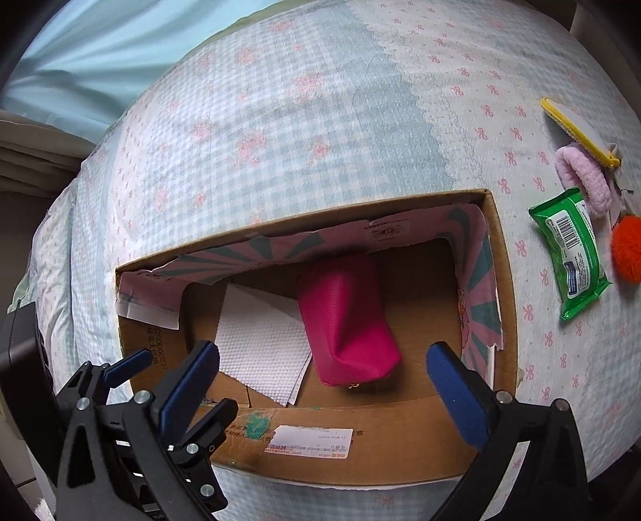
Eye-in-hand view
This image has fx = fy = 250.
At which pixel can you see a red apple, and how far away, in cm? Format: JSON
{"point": null, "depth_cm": null}

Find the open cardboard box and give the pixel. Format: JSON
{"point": [360, 457]}

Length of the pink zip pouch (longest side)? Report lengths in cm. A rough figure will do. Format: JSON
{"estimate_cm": 10}

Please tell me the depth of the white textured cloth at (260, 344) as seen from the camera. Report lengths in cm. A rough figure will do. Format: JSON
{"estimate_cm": 24}

